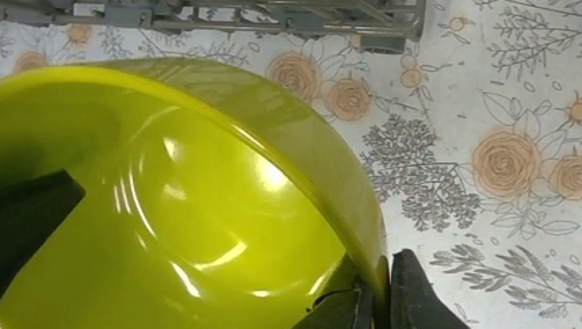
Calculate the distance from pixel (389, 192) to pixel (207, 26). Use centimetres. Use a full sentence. The estimated distance from pixel (207, 26) to pixel (389, 192) is 16.4 centimeters.
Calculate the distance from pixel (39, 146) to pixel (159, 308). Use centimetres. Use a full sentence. The estimated distance from pixel (159, 308) to pixel (39, 146) is 6.1 centimeters.
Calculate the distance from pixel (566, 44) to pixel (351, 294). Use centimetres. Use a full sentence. The estimated distance from pixel (351, 294) to pixel (566, 44) is 27.0 centimeters.
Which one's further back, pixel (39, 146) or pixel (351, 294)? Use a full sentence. Between pixel (39, 146) and pixel (351, 294), the greater distance from the camera belongs to pixel (39, 146).
